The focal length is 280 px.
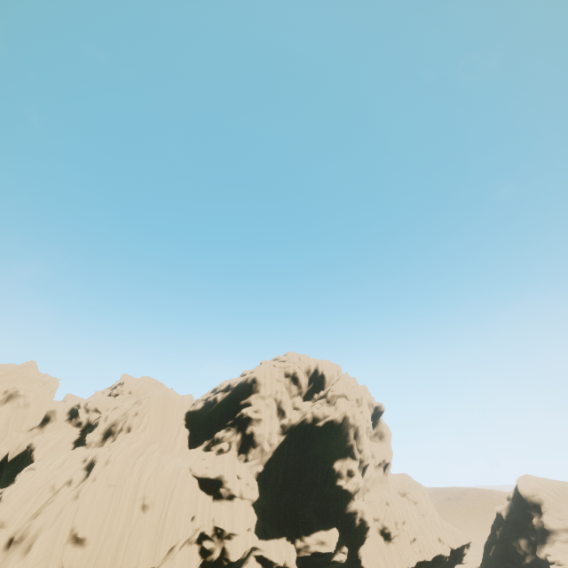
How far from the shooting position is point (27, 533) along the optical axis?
2686 cm

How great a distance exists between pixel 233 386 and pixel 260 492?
54.5 feet

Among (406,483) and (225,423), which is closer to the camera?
(225,423)

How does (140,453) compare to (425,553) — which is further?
(425,553)

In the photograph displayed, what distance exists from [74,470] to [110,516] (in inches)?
382

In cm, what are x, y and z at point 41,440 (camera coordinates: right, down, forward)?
(-3689, 2380, 4316)

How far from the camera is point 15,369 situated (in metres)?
54.8

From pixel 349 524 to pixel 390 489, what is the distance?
963 inches

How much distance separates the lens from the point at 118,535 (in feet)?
91.6

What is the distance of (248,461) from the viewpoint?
43719 mm

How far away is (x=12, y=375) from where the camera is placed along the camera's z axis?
53.1 meters

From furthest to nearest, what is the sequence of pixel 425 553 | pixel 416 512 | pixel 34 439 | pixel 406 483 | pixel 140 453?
pixel 406 483 → pixel 416 512 → pixel 425 553 → pixel 34 439 → pixel 140 453

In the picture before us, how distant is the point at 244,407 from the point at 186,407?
41.9 feet

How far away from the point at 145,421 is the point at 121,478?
441 inches

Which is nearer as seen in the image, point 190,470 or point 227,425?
point 190,470

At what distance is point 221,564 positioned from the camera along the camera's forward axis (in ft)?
111

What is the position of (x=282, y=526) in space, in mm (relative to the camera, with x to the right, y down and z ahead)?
(-218, 39823, 46594)

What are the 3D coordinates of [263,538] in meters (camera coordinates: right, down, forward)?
(-3.10, 37.83, 42.25)

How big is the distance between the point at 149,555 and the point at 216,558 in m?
10.3

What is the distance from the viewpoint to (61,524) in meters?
27.0

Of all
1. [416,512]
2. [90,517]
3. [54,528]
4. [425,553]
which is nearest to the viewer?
[54,528]

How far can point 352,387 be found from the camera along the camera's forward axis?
56.6m

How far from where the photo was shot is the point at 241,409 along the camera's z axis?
47375mm
